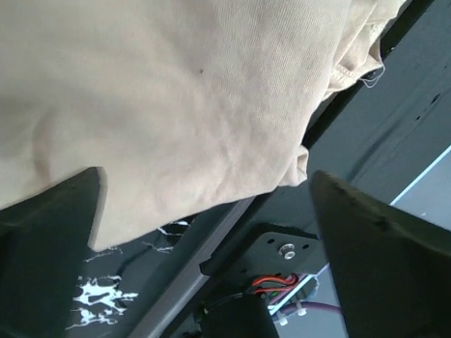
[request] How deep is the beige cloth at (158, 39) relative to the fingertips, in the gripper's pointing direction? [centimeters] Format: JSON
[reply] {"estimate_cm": 2.8}
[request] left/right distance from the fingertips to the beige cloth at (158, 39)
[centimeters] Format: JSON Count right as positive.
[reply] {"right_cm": -1.7}
